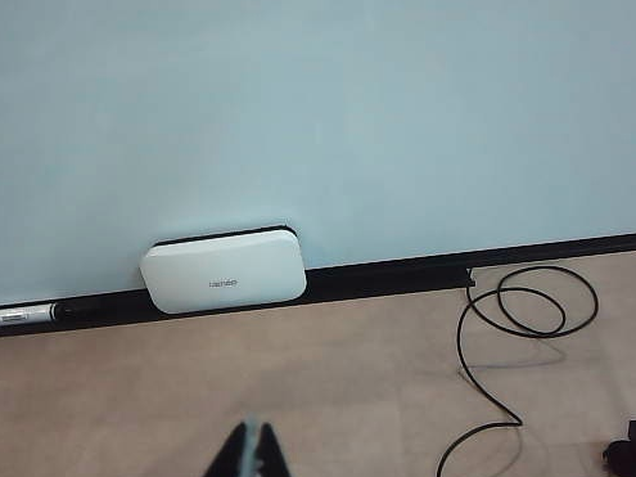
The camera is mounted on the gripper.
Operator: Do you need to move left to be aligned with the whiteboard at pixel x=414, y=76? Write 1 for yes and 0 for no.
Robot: 0
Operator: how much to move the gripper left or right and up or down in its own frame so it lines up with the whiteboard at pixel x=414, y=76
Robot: 2.9 inches to the right / 2.2 inches down
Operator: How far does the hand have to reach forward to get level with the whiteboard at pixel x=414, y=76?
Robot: about 13.0 inches
